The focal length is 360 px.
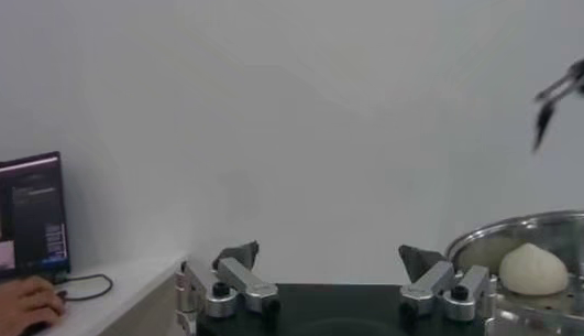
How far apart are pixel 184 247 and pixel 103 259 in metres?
0.186

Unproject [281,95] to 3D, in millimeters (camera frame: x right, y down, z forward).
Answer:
(-21, -142, 711)

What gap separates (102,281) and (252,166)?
33.2 cm

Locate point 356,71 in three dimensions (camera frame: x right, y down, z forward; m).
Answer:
(0.124, -0.184, 0.678)

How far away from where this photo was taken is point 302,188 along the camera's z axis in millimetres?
718

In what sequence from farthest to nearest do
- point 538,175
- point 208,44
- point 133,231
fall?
point 133,231
point 208,44
point 538,175

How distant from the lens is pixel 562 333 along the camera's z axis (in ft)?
0.809

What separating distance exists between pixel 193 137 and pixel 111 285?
30.5 cm

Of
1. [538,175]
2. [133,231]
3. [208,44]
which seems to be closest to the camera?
[538,175]

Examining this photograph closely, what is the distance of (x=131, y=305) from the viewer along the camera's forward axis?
0.554 meters

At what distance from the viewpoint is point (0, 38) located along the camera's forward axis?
2.674ft

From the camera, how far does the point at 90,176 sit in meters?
0.801

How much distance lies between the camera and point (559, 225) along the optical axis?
0.450 m

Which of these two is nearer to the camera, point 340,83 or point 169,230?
point 340,83

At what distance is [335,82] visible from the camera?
2.257 feet

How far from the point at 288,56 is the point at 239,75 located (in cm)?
10.6

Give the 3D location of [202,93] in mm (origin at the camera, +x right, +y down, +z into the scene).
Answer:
(-179, -151, 741)

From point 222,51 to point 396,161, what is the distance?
0.405 m

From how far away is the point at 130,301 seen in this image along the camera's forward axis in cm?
55.6

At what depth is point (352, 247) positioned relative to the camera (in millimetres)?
711

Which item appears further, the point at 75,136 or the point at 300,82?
the point at 75,136

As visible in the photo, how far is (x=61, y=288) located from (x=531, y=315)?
2.378ft

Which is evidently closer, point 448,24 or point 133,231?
point 448,24
